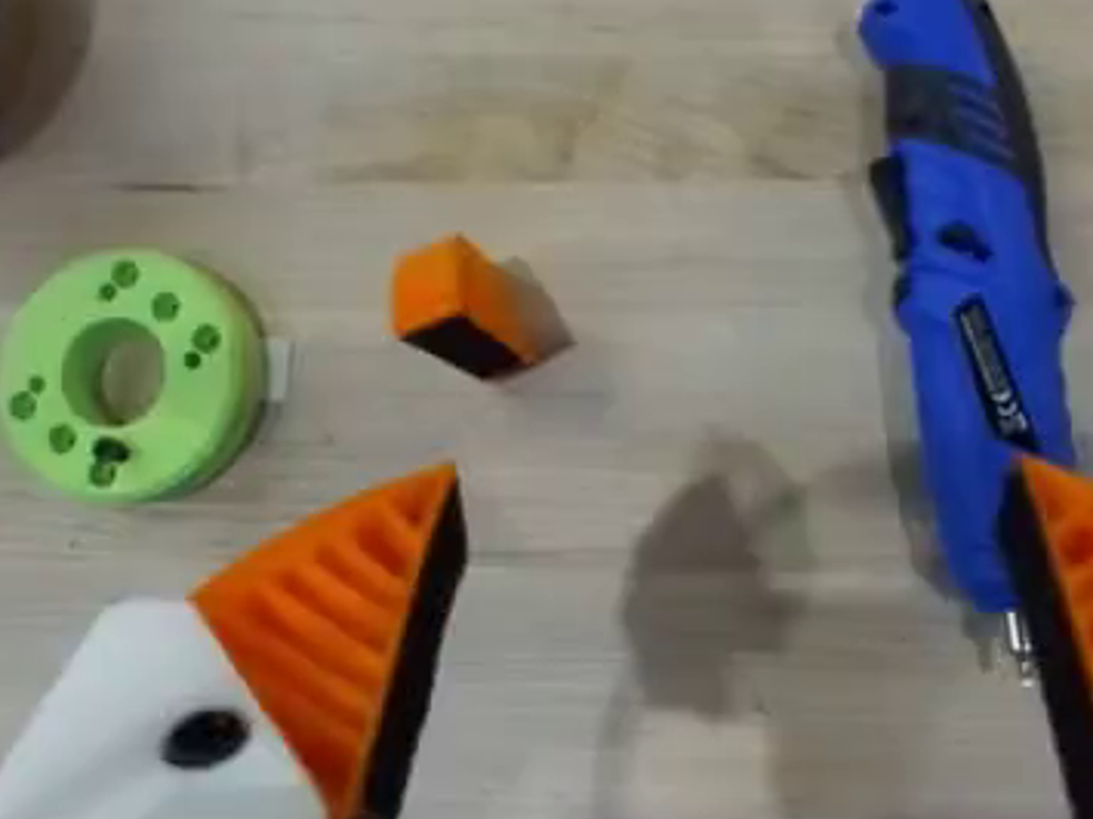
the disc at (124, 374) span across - 9.1 cm
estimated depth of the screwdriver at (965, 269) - 35.0 cm
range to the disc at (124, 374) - 40.4 cm
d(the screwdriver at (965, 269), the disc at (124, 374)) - 29.6 cm
